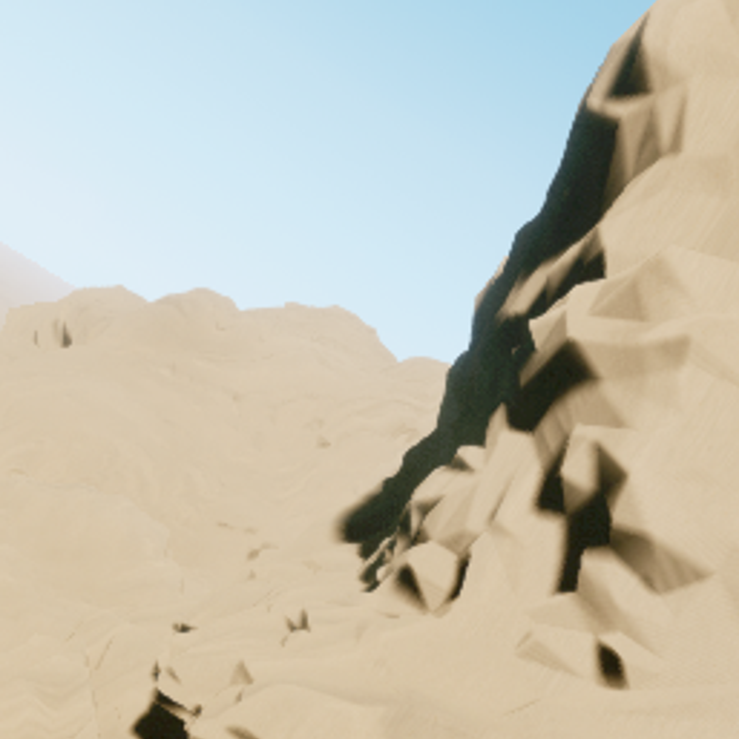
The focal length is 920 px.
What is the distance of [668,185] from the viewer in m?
13.0

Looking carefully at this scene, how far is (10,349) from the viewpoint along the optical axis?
55246 mm

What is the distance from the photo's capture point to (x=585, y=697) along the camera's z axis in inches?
500

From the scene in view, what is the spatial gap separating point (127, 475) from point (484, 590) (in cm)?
3197

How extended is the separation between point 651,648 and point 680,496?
2135 millimetres

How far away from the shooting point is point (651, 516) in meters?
12.0

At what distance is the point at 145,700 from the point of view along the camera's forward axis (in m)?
15.1

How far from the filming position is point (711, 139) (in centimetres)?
1277

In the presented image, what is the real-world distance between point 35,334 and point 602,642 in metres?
55.6

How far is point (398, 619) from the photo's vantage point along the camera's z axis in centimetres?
1333

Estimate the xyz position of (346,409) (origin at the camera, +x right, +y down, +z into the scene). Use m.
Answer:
(-1.48, 2.30, 49.61)

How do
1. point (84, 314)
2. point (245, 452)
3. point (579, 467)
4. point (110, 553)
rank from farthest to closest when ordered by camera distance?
point (84, 314) → point (245, 452) → point (110, 553) → point (579, 467)

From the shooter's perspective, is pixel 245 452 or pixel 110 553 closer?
pixel 110 553

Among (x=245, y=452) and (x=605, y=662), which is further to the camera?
(x=245, y=452)

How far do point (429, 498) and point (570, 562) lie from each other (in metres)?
2.43

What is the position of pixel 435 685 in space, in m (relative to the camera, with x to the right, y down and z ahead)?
(0.84, 4.37, 12.67)

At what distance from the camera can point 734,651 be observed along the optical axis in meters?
12.1

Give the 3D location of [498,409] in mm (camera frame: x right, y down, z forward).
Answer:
(1823, 656, 14239)

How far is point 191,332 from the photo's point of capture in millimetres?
52497

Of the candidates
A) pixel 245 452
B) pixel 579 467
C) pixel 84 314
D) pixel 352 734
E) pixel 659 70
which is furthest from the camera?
pixel 84 314

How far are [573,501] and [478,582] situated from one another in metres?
1.82

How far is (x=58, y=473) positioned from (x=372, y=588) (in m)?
29.9

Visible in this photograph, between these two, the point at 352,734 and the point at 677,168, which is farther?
the point at 677,168
